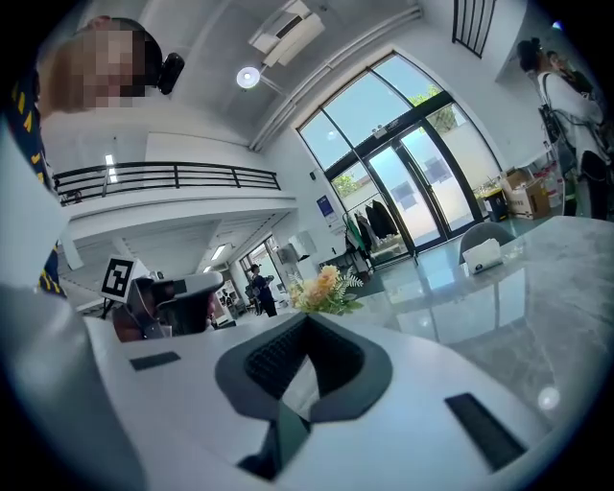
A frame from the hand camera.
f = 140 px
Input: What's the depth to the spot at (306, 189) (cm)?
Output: ~361.9 centimeters
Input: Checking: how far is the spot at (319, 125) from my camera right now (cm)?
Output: ~332.7 centimeters
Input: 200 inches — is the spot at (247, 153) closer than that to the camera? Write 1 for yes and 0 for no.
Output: 1
